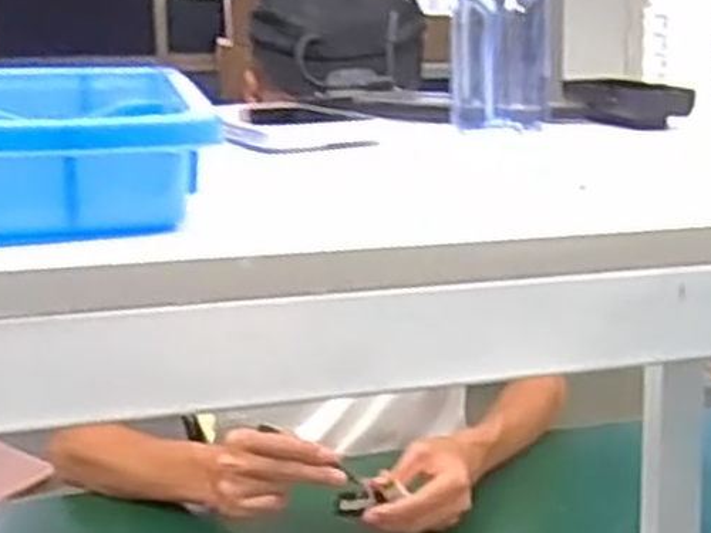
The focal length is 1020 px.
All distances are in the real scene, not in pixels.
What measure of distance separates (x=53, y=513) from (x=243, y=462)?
0.852 ft

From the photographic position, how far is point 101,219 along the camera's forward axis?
15.12 inches

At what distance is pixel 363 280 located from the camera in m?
0.368

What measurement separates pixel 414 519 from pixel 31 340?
62.1 cm

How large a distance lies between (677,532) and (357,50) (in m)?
0.508

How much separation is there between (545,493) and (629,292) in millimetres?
717

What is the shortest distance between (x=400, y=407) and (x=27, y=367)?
33.57 inches

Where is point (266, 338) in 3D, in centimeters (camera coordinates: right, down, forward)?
(-2.9, 2.4, 36.4)

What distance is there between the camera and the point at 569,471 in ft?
3.544

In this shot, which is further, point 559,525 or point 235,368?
point 559,525

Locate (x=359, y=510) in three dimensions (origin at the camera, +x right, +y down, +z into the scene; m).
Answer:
(0.007, 0.212, 0.927)

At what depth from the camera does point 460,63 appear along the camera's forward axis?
2.031 feet

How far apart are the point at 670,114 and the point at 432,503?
44.3 cm

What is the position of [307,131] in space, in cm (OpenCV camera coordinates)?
(-2.5, -7.6, 58.2)

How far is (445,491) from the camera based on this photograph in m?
0.930

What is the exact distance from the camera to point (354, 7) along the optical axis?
93.6 cm

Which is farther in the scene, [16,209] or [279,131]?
[279,131]

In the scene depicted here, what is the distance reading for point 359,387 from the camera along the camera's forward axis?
1.226 ft

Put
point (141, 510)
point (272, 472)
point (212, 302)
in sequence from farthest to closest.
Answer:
1. point (141, 510)
2. point (272, 472)
3. point (212, 302)

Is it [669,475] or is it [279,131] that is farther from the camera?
[669,475]

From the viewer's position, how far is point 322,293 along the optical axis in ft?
1.206

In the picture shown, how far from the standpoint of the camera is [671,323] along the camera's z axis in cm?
38.7

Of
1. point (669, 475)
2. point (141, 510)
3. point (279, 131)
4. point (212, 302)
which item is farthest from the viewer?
point (141, 510)
